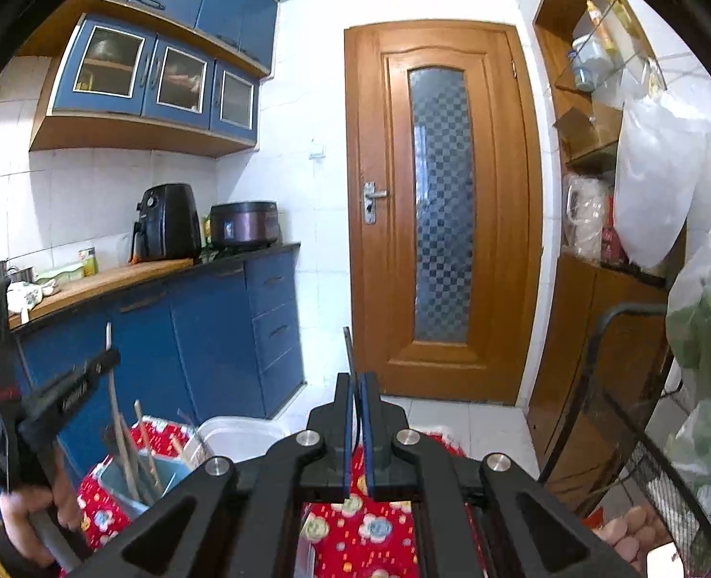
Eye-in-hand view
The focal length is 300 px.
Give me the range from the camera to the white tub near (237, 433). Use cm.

34.4

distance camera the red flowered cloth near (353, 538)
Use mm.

245

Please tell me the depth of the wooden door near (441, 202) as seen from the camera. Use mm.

1185

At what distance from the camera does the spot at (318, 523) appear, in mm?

267

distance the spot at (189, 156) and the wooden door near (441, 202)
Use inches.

50.1

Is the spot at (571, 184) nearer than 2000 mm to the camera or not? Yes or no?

Yes.

